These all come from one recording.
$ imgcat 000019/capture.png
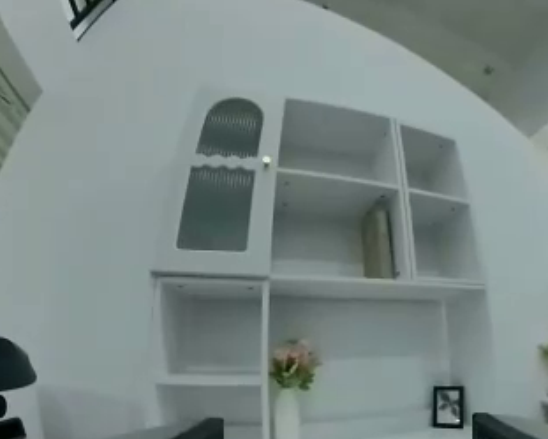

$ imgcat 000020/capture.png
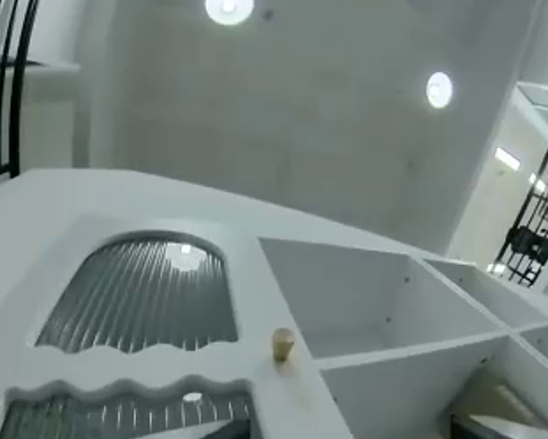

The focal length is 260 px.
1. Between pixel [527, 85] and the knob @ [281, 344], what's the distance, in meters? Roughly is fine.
That's roughly 6.50m.
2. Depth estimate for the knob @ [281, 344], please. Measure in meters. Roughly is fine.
It's roughly 0.20m from the lens.
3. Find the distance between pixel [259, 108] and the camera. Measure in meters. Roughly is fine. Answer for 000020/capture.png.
4.48m from the camera.
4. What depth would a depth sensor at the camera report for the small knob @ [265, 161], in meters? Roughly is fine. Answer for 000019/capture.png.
Maybe 0.80m.
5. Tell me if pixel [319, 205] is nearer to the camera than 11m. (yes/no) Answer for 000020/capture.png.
Yes.
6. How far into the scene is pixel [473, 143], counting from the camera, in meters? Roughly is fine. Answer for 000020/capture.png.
Roughly 4.53m.
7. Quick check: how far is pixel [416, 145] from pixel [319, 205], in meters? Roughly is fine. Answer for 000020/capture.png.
About 2.26m, straight-line.
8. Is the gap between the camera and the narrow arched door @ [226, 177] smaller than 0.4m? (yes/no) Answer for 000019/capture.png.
No.
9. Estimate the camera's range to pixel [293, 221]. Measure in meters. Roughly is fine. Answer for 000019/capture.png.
Its depth is about 1.00m.
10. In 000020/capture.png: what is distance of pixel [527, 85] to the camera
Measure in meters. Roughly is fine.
Maybe 3.66m.
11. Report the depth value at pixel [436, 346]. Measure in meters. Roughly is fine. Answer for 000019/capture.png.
Depth: 0.78m.
